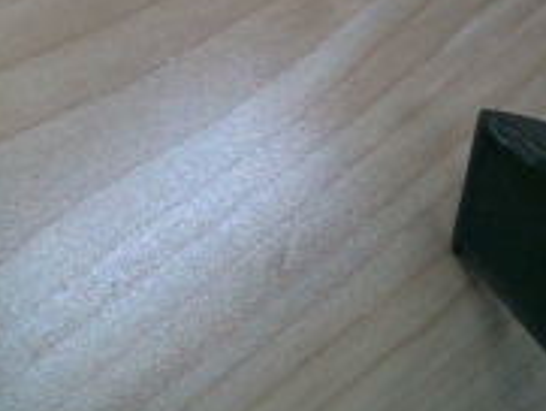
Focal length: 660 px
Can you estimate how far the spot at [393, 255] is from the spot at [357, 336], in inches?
0.6

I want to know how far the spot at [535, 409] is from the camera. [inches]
4.3

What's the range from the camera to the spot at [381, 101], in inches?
4.8

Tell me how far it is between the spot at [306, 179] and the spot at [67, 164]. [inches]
1.6

